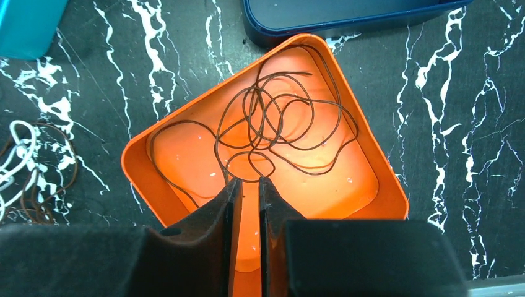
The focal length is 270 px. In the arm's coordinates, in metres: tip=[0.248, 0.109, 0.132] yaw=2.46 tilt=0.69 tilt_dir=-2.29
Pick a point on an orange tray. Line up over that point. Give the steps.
Orange tray: pixel (356, 192)
Where the gripper would land: (249, 147)
Gap right in the picture: about 0.112 m
Gap up in the picture: about -0.049 m
Picture right, in the arm's axes = (cos(yaw), sin(yaw)) = (cos(2.46), sin(2.46)) = (-0.777, 0.630)
Picture up, in the arm's axes = (-sin(yaw), cos(yaw)) = (-0.630, -0.777)
Move = gap right * picture right + gap up * picture up = 0.112 * (-0.777, 0.630) + (-0.049) * (-0.630, -0.777) = (-0.056, 0.109) m
Goal = tip + move = (0.248, 0.109) + (-0.056, 0.109) = (0.192, 0.218) m
Distance to move = sqrt((-0.056)^2 + 0.109^2) = 0.123 m
Lined up already (within 0.02 m)? 0.123 >= 0.02, so no
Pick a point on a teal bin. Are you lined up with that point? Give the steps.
Teal bin: pixel (30, 17)
Where the gripper would land: (249, 147)
Gap right in the picture: about -0.166 m
Gap up in the picture: about 0.108 m
Picture right, in the arm's axes = (cos(yaw), sin(yaw)) = (cos(2.46), sin(2.46)) = (-0.777, 0.630)
Picture up, in the arm's axes = (-sin(yaw), cos(yaw)) = (-0.630, -0.777)
Move = gap right * picture right + gap up * picture up = -0.166 * (-0.777, 0.630) + 0.108 * (-0.630, -0.777) = (0.061, -0.188) m
Goal = tip + move = (0.248, 0.109) + (0.061, -0.188) = (0.309, -0.079) m
Distance to move = sqrt(0.061^2 + (-0.188)^2) = 0.198 m
Lined up (within 0.02 m)? 0.198 >= 0.02, so no
